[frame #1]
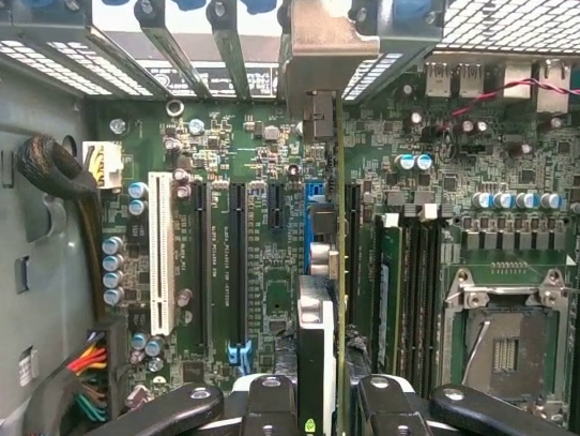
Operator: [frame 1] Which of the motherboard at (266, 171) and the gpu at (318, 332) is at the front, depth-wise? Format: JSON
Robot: {"estimate": "gpu"}
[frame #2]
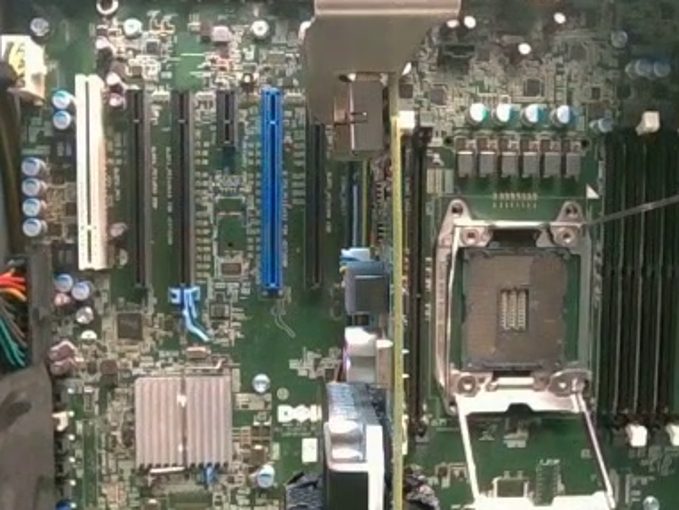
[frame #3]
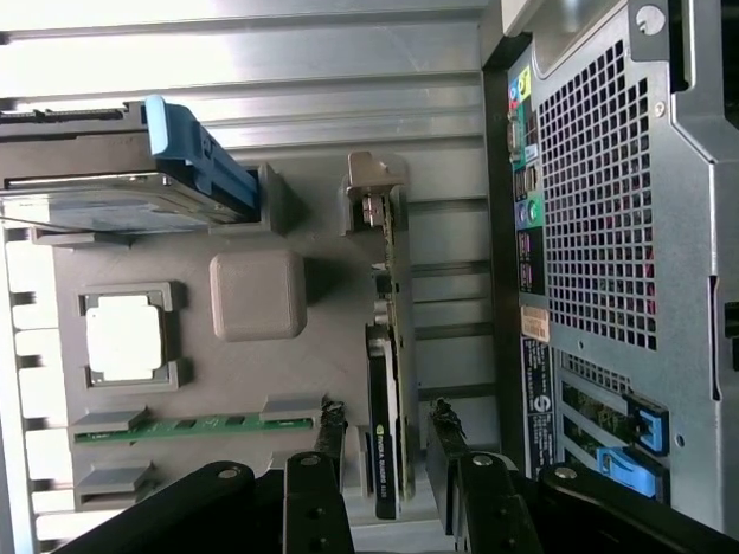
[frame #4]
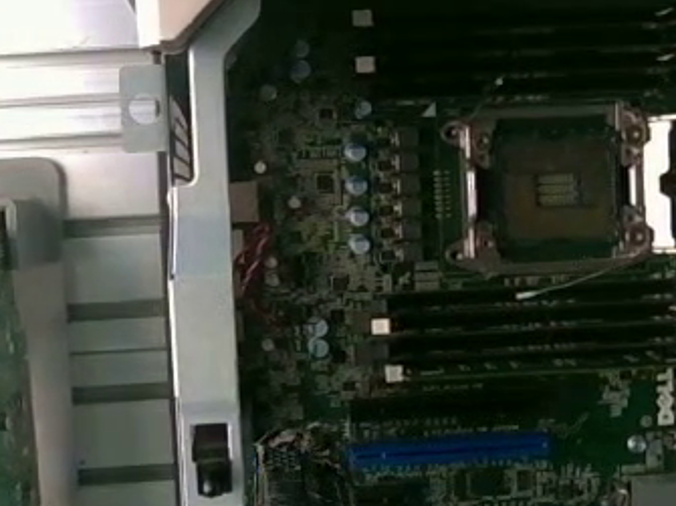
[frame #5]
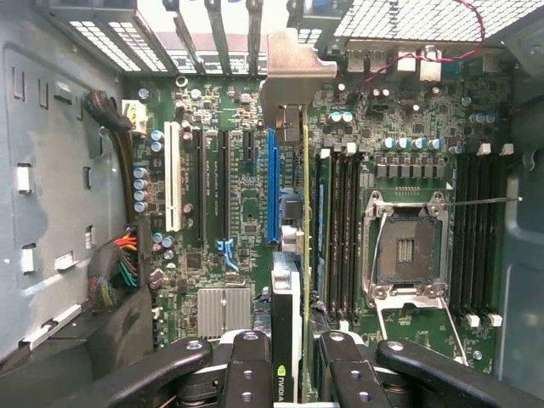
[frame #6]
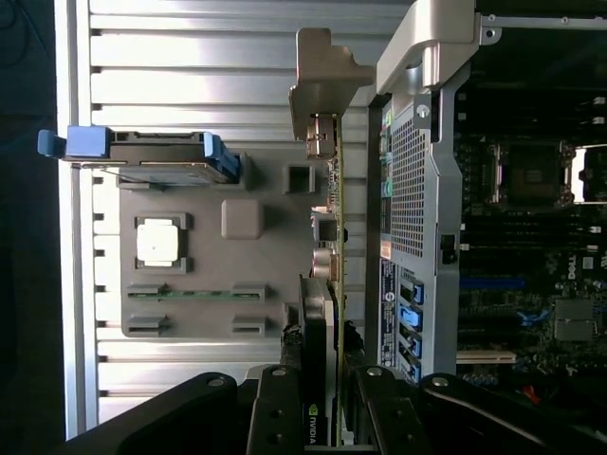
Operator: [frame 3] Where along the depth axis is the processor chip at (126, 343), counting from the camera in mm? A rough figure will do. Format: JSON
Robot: {"estimate_mm": 268}
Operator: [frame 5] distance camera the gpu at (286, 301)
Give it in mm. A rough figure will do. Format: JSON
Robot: {"estimate_mm": 127}
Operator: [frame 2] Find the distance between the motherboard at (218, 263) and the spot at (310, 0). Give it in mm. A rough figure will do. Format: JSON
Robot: {"estimate_mm": 129}
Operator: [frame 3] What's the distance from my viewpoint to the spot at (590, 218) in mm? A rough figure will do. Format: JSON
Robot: {"estimate_mm": 195}
